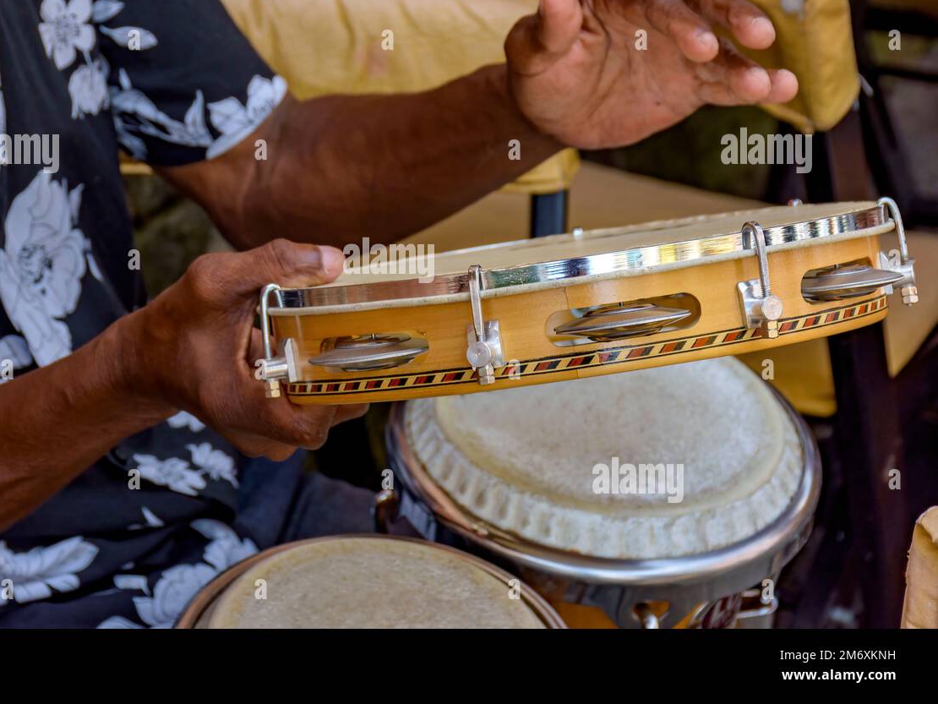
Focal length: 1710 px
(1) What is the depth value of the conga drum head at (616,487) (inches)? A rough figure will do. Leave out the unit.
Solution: 29
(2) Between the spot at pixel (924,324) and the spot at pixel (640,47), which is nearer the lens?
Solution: spot at pixel (640,47)
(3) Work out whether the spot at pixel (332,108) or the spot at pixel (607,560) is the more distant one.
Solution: spot at pixel (332,108)
